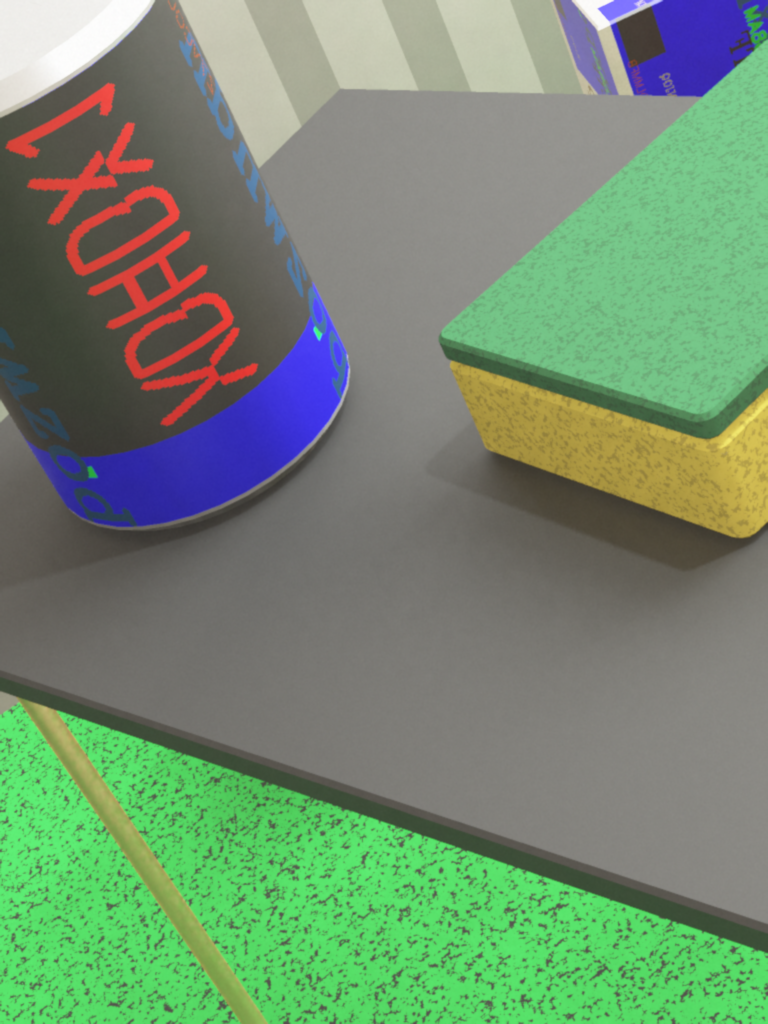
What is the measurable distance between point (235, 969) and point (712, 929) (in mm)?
398

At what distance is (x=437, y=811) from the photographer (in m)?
0.349

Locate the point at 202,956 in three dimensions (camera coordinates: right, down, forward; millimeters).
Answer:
(-50, 122, 550)

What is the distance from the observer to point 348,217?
20.54 inches

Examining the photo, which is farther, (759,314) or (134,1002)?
(134,1002)

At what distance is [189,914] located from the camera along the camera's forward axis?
0.542 meters

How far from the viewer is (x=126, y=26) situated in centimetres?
38.5

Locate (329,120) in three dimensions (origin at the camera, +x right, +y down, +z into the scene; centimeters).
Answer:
(-1.5, -11.1, 56.9)

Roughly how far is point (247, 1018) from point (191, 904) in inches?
6.17

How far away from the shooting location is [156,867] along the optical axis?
53.0cm

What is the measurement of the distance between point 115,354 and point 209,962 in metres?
0.211

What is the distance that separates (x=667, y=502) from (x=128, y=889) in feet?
1.354

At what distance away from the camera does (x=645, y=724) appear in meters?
0.347

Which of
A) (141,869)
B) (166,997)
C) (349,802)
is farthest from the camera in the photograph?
(166,997)

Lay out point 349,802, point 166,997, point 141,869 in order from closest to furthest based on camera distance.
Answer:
point 349,802
point 141,869
point 166,997

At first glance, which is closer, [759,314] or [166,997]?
[759,314]

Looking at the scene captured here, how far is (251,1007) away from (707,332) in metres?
0.279

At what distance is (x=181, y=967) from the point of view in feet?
2.295

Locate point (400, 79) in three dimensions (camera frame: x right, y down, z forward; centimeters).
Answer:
(0.7, -19.3, 89.6)

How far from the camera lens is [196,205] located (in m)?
0.405

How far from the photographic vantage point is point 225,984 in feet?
1.831

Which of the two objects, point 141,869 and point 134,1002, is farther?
point 134,1002

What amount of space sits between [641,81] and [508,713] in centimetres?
34.6
